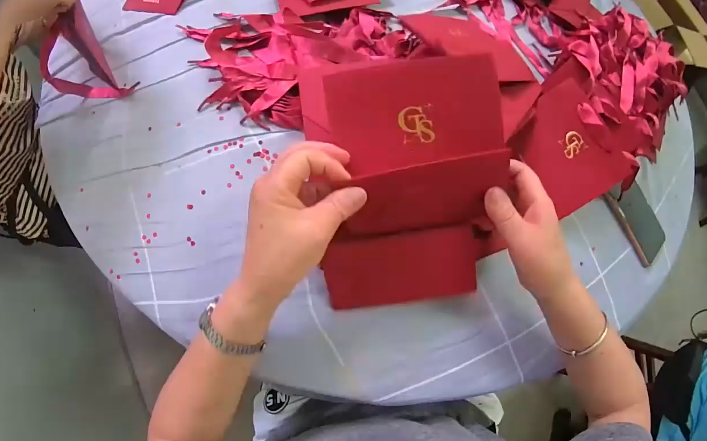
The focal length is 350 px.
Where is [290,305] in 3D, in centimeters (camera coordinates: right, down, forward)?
(-6.2, 8.4, 33.7)

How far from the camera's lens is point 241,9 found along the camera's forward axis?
1.462 feet

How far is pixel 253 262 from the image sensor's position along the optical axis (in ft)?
0.768

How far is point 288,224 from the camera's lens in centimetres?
23.2

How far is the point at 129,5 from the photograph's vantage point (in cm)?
44.7

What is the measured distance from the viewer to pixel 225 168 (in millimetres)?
370

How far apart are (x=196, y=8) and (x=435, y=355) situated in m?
0.596

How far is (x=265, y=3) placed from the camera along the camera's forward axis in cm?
45.4

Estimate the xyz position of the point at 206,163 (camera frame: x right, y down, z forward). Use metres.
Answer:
(-0.167, -0.064, 0.371)

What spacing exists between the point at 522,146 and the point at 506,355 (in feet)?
0.815

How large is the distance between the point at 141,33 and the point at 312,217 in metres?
0.469

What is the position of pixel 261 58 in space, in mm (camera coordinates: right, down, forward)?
(-119, -213, 415)

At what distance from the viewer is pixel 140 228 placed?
0.344m

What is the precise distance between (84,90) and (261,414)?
56.3cm

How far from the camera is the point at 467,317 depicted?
0.342 meters

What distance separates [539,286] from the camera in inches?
10.31
